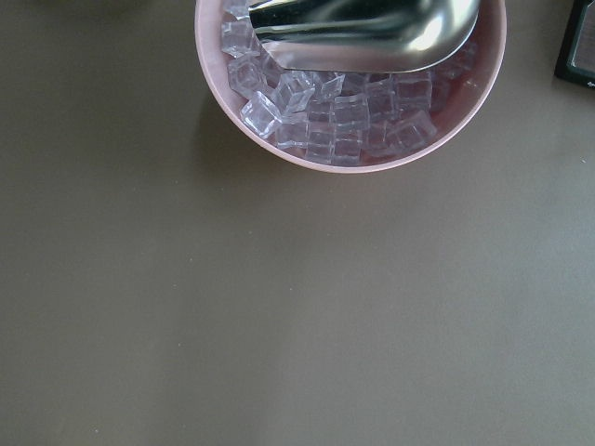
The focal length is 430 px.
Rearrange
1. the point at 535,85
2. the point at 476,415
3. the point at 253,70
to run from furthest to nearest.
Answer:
the point at 535,85 > the point at 476,415 > the point at 253,70

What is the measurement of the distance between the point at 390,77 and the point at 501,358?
0.787 ft

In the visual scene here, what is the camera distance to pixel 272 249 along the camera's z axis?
36.1cm

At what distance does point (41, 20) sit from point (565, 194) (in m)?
0.48

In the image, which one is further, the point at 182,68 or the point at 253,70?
the point at 182,68

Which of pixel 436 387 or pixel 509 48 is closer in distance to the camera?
pixel 436 387

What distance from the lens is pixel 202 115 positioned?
1.221 feet

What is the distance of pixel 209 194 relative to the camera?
0.37 m

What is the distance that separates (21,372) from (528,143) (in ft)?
1.53

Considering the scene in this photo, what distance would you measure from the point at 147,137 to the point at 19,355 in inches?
8.34

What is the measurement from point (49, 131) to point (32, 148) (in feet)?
0.07

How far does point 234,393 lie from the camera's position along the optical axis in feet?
1.15

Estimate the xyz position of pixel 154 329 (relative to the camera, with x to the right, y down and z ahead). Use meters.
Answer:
(-0.119, 0.090, 0.357)

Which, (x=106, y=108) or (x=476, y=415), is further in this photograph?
(x=106, y=108)

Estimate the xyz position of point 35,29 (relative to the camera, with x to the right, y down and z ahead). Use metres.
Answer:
(-0.235, -0.172, 0.382)

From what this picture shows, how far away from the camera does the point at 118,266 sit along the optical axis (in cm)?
36.2

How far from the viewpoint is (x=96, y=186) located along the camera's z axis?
368mm

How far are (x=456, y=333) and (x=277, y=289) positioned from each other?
5.93 inches

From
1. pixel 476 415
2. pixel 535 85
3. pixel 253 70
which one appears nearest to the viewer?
pixel 253 70

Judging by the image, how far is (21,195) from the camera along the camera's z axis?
0.37 meters

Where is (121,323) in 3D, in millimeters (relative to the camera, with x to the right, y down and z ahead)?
(-148, 85, 358)

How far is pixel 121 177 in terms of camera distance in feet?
1.21

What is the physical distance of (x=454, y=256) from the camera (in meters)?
0.36
